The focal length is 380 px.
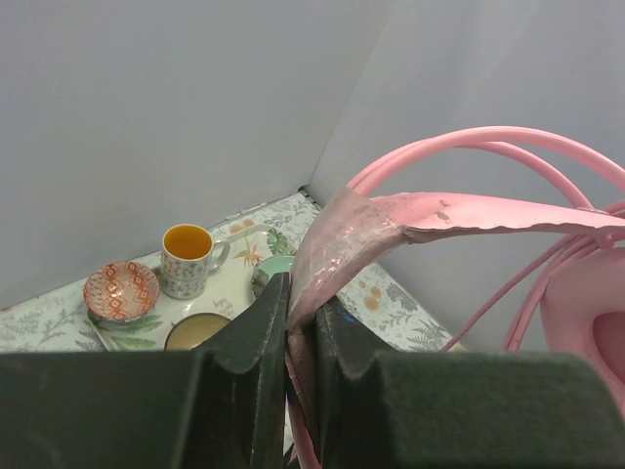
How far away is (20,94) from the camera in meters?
0.435

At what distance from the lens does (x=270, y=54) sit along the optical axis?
663 mm

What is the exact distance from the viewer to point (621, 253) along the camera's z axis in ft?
0.488

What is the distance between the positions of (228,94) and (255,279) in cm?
36.1

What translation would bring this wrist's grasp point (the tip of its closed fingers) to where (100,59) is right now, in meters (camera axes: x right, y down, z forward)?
(-0.252, -0.239, 0.319)

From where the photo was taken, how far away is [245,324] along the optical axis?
0.311ft

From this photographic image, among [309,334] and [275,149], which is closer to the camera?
[309,334]

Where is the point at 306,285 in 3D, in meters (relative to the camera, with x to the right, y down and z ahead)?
(0.000, 0.014, 0.114)

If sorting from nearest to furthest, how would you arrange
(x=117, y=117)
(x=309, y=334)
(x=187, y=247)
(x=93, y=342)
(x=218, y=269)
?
(x=309, y=334), (x=117, y=117), (x=93, y=342), (x=187, y=247), (x=218, y=269)

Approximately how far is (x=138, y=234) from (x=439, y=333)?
2.331 feet

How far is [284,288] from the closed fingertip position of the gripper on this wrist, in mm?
24

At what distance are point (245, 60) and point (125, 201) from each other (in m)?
0.317

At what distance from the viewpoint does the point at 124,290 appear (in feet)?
2.251

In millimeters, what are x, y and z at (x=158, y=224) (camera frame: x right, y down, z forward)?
(-294, -28, 769)

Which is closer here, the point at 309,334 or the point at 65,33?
the point at 309,334

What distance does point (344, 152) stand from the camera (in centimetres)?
99.6

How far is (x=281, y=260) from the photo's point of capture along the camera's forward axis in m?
0.857

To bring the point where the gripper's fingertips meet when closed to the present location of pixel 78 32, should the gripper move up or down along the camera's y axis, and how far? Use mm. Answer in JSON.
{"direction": "up", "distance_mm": 253}

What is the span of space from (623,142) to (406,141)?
38.8 cm

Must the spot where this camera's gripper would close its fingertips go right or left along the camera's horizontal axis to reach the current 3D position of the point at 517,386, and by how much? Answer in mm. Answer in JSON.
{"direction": "right", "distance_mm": 20}

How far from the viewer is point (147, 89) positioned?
0.544 metres

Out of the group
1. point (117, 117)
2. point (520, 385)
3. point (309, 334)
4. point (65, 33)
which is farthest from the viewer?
point (117, 117)

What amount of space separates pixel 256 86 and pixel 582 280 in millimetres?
640

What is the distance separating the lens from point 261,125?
2.560ft

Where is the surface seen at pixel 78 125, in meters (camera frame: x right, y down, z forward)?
(-0.303, -0.151, 0.508)

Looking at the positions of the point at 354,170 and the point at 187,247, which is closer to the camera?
the point at 187,247

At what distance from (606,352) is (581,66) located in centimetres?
65.4
